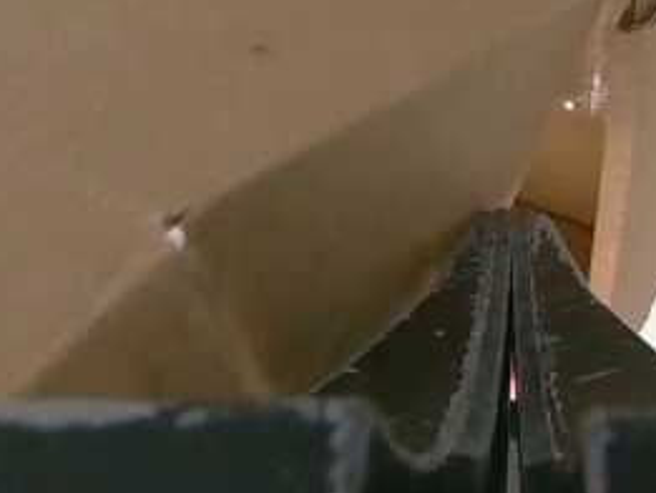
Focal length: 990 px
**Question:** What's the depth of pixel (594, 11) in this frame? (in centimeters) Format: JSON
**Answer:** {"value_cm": 14.2}

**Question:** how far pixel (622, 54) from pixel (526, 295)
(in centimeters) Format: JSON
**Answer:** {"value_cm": 6.2}

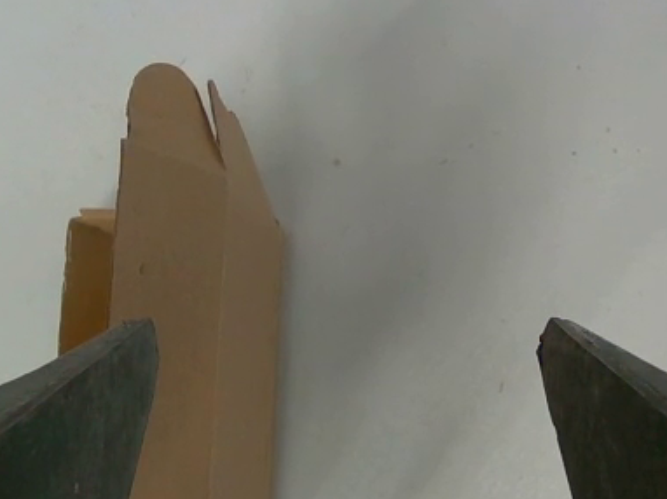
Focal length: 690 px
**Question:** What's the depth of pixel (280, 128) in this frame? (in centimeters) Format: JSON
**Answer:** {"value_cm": 37.4}

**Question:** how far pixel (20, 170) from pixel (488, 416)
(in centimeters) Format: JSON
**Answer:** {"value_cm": 28.9}

